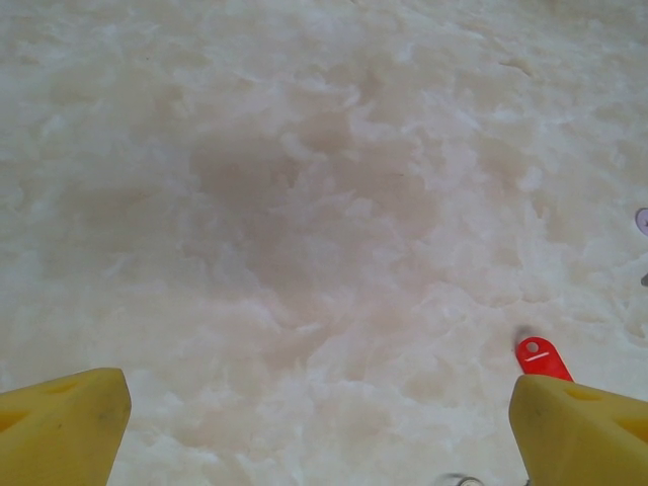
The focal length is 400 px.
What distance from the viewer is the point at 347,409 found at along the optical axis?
0.736 feet

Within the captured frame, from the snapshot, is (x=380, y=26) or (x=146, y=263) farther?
(x=380, y=26)

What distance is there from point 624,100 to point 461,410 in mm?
296

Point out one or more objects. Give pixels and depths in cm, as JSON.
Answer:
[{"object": "keys", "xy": [542, 357], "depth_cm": 23.8}, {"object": "tabletop", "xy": [304, 203], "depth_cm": 26.1}]

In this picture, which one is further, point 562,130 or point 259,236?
point 562,130

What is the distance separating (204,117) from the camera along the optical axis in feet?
0.89

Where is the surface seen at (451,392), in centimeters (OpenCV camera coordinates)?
(7.9, 8.7, 23.5)

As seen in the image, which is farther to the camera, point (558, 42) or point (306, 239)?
point (558, 42)

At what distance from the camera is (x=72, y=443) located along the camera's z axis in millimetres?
75

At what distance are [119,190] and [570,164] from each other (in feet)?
1.06

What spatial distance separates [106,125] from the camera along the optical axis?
0.855 feet

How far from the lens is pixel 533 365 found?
240mm

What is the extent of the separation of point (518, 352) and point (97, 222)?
0.887 feet

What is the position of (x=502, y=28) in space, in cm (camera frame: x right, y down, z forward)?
(15.9, -18.7, 33.9)

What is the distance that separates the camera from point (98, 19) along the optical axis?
0.29m

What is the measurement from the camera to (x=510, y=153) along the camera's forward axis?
297 mm

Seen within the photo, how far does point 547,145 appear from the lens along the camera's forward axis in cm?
30.4

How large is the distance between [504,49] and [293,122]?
0.20 m
